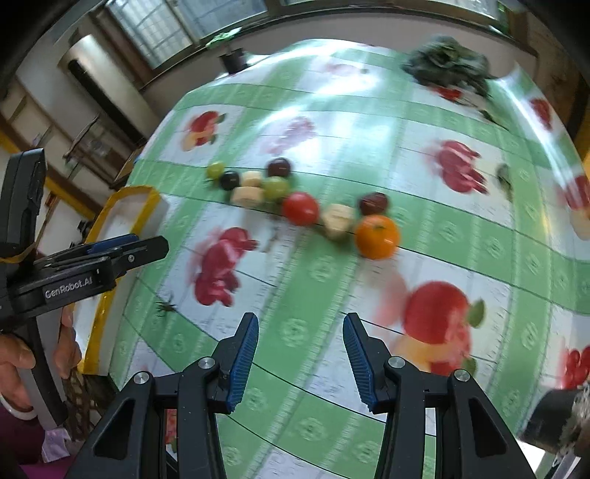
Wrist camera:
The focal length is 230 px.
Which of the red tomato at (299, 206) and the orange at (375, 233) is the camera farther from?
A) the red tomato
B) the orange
A
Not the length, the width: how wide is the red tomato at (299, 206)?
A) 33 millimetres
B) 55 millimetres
A
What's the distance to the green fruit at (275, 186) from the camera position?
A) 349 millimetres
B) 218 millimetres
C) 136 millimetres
B
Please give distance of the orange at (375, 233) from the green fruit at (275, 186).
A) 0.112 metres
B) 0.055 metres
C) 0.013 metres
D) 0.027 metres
A
